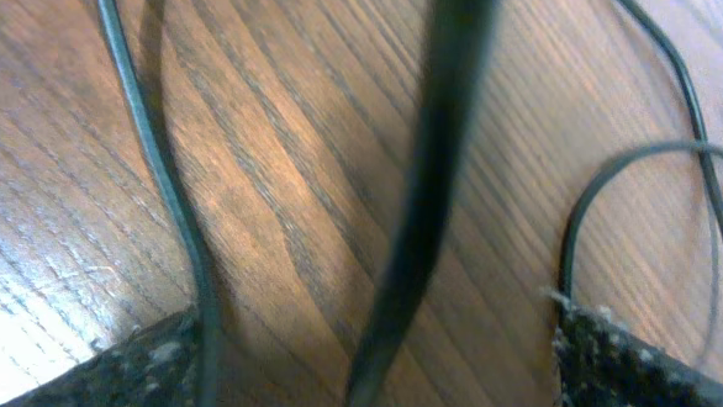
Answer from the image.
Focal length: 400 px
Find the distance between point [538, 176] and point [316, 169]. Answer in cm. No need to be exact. approximately 9 cm
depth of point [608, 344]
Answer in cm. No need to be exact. approximately 8 cm
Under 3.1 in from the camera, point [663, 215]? no
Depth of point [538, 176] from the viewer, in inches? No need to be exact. approximately 6 in
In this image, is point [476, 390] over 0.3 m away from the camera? no
